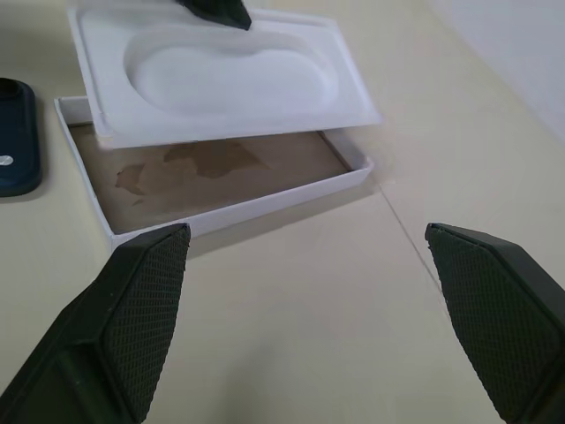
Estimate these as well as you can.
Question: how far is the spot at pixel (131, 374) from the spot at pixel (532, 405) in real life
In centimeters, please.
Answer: Best guess: 7 centimeters.

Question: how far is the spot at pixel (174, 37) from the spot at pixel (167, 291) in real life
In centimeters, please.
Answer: Best guess: 16 centimeters.

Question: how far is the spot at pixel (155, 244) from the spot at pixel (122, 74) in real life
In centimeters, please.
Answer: Best guess: 13 centimeters.

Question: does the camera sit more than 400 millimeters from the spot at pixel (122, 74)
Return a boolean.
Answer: False

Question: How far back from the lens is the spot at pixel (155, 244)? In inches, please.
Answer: The depth is 3 inches.

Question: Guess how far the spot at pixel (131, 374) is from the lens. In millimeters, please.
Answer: The camera is 63 millimeters from the spot at pixel (131, 374).

